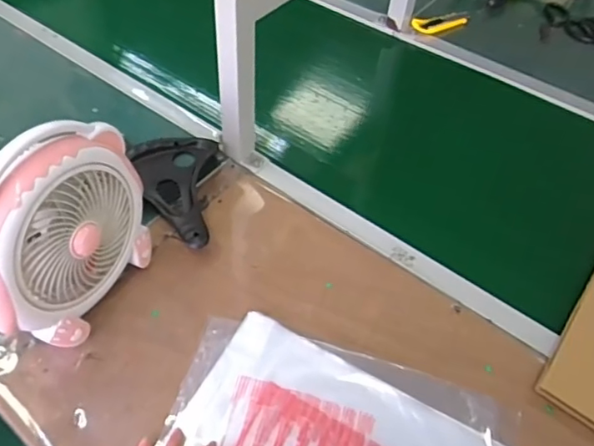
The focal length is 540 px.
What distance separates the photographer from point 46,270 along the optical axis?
622 mm

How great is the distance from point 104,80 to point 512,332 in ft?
2.821

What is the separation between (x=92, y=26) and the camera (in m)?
1.912

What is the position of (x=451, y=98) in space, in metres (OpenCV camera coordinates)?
(0.336, -0.274, 1.189)

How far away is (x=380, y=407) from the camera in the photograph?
0.687 metres

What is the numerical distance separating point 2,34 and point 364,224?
0.925 metres

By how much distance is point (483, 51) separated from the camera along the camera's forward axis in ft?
3.717

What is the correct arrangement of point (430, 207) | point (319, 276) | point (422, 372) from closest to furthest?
point (422, 372) → point (319, 276) → point (430, 207)

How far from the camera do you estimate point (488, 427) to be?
2.237 ft

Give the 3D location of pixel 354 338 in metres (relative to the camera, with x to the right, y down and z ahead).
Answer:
(0.074, 0.154, 0.737)

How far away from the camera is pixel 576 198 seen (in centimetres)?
94.7

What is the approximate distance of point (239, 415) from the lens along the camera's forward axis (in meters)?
0.669

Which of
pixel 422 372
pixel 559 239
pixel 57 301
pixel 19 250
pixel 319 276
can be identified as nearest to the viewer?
pixel 19 250

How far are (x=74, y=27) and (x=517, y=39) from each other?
5.028 feet

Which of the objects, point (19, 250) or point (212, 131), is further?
point (212, 131)

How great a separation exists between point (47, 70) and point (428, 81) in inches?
32.83

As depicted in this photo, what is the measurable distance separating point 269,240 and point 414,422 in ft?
1.071

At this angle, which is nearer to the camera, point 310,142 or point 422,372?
point 422,372

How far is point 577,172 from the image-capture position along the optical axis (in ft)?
3.148

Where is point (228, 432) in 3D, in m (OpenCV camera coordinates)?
(-0.085, 0.250, 0.655)

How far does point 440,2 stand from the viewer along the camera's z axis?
126.1cm

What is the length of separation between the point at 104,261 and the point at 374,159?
818mm

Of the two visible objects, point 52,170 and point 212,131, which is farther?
point 212,131
